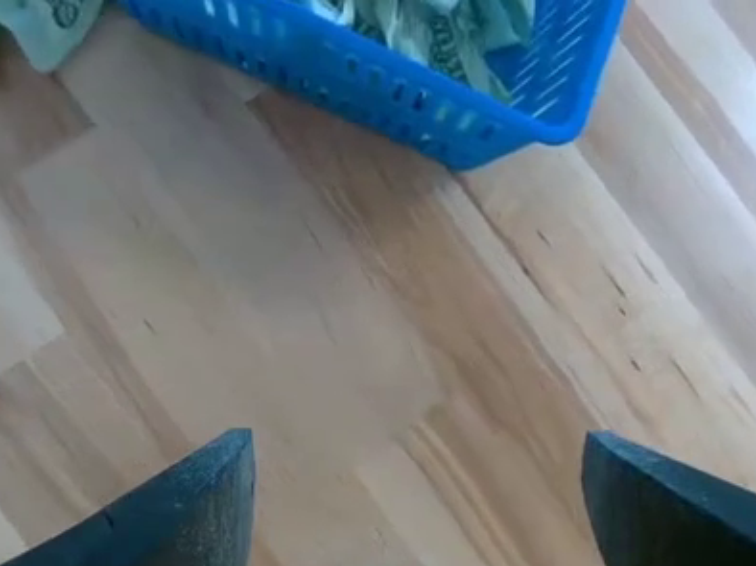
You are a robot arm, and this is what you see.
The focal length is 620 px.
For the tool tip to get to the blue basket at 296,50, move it 1 inch to the left, 3 inches up and 4 inches forward.
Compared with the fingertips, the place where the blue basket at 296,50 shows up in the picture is higher.
